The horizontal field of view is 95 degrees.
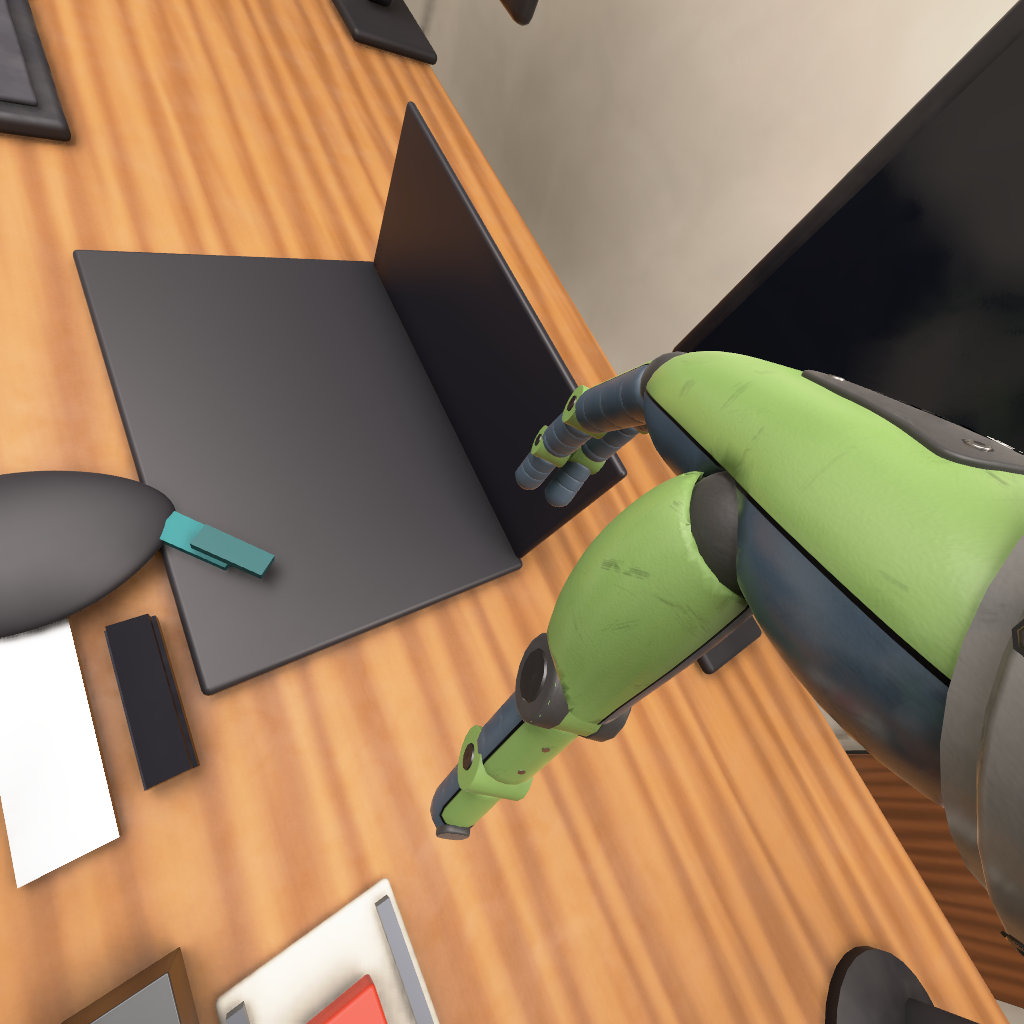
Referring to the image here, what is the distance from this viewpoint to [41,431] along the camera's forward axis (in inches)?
15.87

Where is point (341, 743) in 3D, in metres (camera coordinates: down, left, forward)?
(0.198, 0.146, 0.399)

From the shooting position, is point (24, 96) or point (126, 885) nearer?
point (126, 885)

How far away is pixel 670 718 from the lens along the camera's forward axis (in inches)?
21.58

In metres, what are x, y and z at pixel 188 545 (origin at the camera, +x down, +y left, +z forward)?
(0.028, 0.272, 0.392)

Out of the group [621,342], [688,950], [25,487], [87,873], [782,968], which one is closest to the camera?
[87,873]

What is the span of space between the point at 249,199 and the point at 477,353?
1.352ft

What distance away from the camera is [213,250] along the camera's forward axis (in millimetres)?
556

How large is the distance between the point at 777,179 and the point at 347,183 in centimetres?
101.0

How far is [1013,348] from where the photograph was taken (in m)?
0.343

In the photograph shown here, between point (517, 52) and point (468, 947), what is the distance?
231.3cm

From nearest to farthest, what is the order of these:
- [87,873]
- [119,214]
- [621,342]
[87,873], [119,214], [621,342]

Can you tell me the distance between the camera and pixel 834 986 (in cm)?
48.7

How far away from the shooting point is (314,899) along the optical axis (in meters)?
0.350

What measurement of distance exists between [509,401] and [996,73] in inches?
16.12

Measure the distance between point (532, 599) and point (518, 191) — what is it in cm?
182.3

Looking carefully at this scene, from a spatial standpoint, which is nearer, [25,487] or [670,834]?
[25,487]

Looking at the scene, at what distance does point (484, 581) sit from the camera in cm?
50.7

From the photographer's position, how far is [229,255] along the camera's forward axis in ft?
1.845

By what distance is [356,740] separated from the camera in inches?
15.93

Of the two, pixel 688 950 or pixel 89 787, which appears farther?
pixel 688 950

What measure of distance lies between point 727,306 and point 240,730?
0.613 metres

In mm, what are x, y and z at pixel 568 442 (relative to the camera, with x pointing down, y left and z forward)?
(-28, -23, 190)
